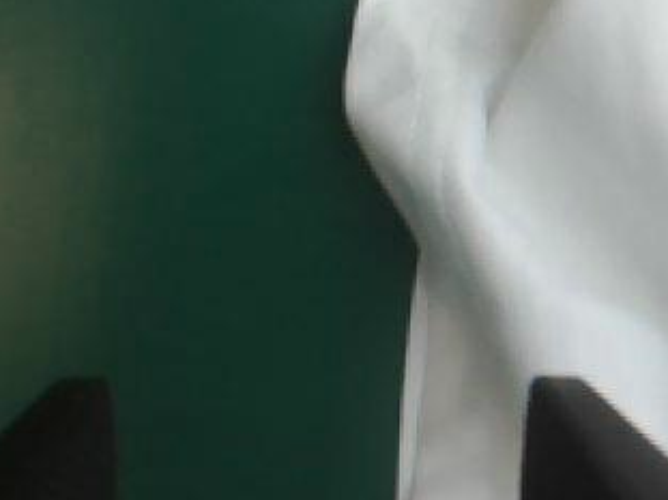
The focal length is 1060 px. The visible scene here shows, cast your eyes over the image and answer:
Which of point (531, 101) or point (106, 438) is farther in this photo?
point (531, 101)

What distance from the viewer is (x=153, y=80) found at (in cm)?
20.0

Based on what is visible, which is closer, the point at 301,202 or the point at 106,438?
the point at 106,438

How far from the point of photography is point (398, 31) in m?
0.20

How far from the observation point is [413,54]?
0.638 feet

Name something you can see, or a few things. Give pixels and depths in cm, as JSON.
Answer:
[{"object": "T-shirt", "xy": [666, 144], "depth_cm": 19.7}]

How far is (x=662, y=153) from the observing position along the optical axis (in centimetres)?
19.8

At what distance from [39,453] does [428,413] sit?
12.3 cm

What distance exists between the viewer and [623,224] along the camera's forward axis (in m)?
0.20

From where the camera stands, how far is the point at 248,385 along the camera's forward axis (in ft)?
0.69

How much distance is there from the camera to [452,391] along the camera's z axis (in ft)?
0.69

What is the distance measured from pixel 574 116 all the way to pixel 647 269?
3.2 centimetres

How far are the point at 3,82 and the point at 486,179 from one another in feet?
0.31

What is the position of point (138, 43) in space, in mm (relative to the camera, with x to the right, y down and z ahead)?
(-37, -39, 199)

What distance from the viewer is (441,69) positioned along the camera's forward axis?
194 mm

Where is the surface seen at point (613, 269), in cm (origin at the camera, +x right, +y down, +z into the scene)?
(5.2, 0.3, 20.0)

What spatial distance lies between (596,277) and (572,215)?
0.01m

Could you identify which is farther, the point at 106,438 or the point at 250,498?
the point at 250,498
